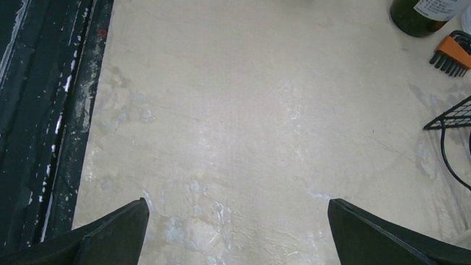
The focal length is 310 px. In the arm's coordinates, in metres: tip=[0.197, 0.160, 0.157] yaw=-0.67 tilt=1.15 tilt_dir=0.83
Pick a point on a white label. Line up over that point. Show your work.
White label: at (444, 1)
Going straight down, the gripper lands at: (212, 235)
Error right in the image ≈ 0.257 m
Error up in the image ≈ 0.255 m
Image right, in the arm's axes = (cos(yaw), sin(yaw)) = (cos(-0.67), sin(-0.67)) = (0.784, -0.621)
Image up, in the arm's axes = (-sin(yaw), cos(yaw)) = (0.621, 0.784)
Move = error right · image right + error up · image up = 0.257 · (0.784, -0.621) + 0.255 · (0.621, 0.784) = (0.360, 0.040) m
Target = tip + move = (0.197, 0.160) + (0.360, 0.040) = (0.557, 0.200) m
Distance to move = √(0.360² + 0.040²) = 0.362 m
Lined up before moving (within 0.02 m)? 0.362 ≥ 0.02, so no
